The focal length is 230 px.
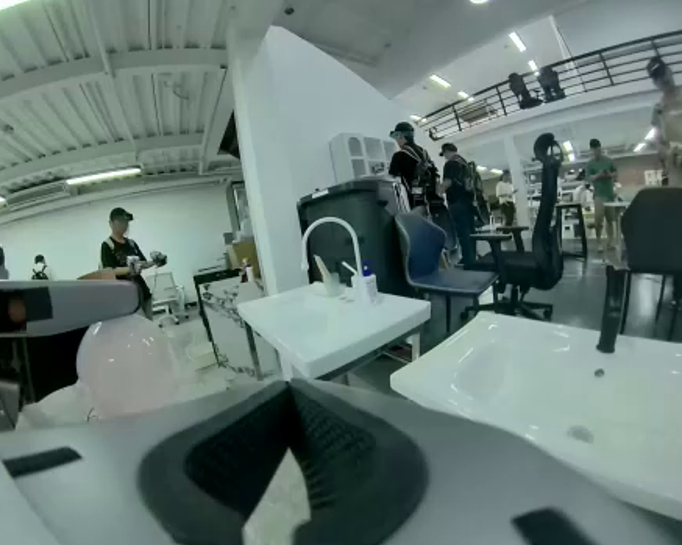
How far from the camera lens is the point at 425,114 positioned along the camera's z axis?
546.3 centimetres

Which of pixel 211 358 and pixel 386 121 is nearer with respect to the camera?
pixel 211 358

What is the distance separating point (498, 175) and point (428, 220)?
4.528 meters

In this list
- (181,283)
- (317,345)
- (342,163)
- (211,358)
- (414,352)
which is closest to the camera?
(317,345)

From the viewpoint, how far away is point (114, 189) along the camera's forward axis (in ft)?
8.901

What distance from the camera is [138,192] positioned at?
2.915 meters

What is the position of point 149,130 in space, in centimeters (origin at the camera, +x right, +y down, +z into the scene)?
(-238.3, -188.1, 211.1)

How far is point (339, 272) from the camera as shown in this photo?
139.6 cm

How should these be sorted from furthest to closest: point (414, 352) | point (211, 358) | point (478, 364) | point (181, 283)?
point (181, 283), point (211, 358), point (414, 352), point (478, 364)

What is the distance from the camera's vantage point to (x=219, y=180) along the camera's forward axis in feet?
12.227

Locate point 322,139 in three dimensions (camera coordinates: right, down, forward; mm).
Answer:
(-164, -1491, 2448)

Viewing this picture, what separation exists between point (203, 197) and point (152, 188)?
929 mm

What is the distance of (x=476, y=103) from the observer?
175.63 inches

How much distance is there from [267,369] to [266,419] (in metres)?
1.940

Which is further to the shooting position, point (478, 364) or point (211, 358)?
point (211, 358)

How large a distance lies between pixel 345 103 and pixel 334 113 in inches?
10.61

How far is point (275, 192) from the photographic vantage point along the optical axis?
1.365 metres

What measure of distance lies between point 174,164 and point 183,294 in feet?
7.464

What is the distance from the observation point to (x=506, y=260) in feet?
4.028

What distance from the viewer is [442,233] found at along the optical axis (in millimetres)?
1477

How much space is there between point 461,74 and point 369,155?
4.465 meters

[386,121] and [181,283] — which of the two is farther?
[181,283]

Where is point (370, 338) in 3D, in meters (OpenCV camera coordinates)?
(0.080, 0.170, 0.614)
